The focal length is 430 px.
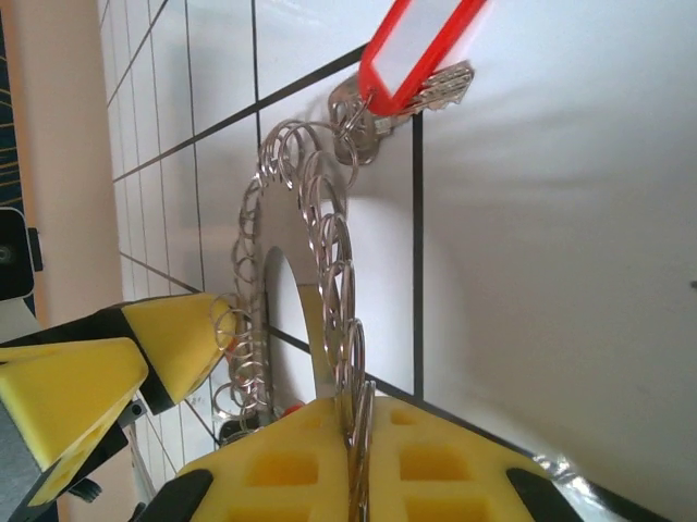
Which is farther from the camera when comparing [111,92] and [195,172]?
[111,92]

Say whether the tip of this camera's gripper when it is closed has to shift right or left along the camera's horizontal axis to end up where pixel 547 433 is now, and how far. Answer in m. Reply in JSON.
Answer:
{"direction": "right", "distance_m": 0.039}

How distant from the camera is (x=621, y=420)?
76 millimetres

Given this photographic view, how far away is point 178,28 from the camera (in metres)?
0.276

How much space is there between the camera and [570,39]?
0.253ft

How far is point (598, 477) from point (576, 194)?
2.11 inches

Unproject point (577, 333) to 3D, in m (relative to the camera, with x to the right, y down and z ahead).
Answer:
(0.044, 0.013, 0.081)

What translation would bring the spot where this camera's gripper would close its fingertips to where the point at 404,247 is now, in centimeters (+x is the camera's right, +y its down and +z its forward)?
(1.3, -3.9, 2.6)

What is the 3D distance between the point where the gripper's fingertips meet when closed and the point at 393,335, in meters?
0.037

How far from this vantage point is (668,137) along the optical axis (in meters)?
0.066

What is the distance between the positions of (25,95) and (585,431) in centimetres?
76.4

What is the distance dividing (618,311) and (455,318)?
3.8cm

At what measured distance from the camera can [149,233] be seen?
0.415m

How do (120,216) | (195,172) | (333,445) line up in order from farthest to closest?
(120,216) > (195,172) > (333,445)

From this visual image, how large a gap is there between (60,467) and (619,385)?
6.13 inches

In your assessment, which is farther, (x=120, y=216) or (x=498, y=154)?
(x=120, y=216)

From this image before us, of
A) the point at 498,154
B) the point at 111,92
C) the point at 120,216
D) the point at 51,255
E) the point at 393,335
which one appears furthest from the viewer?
the point at 51,255

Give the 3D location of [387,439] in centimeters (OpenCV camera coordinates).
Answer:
(0.7, 2.9, 7.2)

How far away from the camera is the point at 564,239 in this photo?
8.1 cm

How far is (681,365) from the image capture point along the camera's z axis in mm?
68

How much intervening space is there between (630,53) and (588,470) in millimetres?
75

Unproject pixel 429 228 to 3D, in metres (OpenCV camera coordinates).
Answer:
(0.021, -0.009, 0.110)

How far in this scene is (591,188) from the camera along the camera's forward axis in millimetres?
77

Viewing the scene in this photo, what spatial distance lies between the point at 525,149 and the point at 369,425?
62 mm

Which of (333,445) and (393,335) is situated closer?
(333,445)

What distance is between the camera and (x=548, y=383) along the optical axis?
0.087 meters

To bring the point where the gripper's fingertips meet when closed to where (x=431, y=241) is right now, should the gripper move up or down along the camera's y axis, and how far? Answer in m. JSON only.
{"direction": "up", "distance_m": 0.040}
